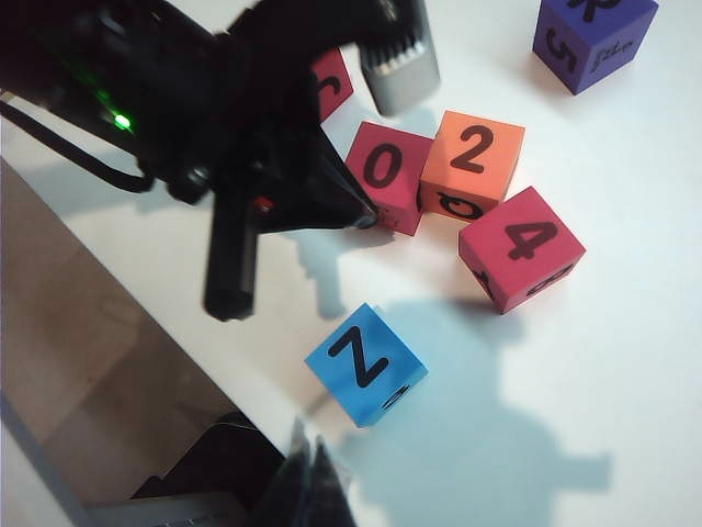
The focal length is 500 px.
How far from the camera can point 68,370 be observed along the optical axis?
119.1 cm

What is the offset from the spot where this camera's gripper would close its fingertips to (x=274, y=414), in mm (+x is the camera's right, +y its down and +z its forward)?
(-47, 65, 240)

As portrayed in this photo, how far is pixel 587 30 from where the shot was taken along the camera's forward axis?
0.315 m

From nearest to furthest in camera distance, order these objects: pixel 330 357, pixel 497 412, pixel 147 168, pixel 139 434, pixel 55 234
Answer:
pixel 147 168 → pixel 330 357 → pixel 497 412 → pixel 139 434 → pixel 55 234

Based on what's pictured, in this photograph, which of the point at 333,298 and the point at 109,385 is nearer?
the point at 333,298

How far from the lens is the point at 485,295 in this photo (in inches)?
13.03

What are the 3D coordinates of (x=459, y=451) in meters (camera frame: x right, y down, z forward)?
(0.062, 0.117, 0.307)

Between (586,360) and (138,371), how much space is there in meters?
1.081

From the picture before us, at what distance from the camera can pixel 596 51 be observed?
1.045ft

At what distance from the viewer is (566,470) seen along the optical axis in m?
0.293

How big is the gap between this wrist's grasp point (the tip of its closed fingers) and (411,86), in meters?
0.124

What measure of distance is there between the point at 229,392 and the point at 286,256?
103 millimetres

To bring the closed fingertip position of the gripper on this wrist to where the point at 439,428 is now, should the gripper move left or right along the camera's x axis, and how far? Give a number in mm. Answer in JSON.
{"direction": "right", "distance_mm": 60}

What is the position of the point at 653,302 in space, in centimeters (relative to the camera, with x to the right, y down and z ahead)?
(18.3, 2.5, 31.0)

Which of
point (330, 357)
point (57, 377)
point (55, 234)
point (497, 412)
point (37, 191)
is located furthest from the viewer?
point (55, 234)

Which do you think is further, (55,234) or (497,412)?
(55,234)

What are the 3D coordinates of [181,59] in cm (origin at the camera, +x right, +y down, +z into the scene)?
(-6.2, -7.1, 17.6)

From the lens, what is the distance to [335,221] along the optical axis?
26.2cm

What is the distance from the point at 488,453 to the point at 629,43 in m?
0.281

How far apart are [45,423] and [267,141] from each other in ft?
4.154

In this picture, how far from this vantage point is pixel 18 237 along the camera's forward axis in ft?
4.351

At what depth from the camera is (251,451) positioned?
92.9 centimetres

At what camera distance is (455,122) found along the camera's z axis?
315 millimetres

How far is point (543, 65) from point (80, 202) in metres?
0.383

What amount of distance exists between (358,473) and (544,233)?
0.186m

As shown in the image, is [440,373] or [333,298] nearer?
[440,373]

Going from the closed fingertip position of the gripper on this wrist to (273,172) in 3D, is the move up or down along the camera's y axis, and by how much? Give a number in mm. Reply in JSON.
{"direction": "up", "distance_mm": 71}
